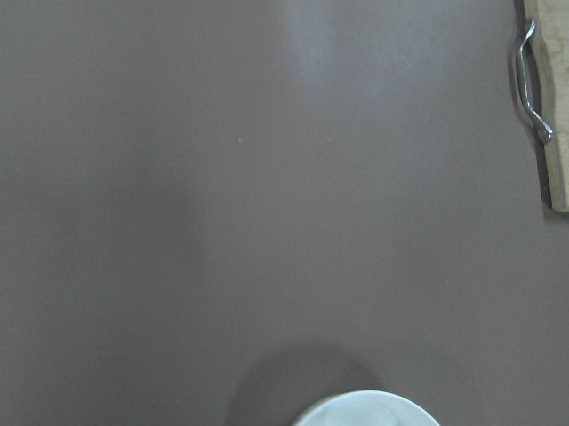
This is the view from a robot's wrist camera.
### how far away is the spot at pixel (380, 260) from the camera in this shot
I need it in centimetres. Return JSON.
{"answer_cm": 31.9}

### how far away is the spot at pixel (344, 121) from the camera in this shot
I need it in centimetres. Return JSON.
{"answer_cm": 33.7}

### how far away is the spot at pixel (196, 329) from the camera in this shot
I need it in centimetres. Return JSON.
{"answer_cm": 29.0}

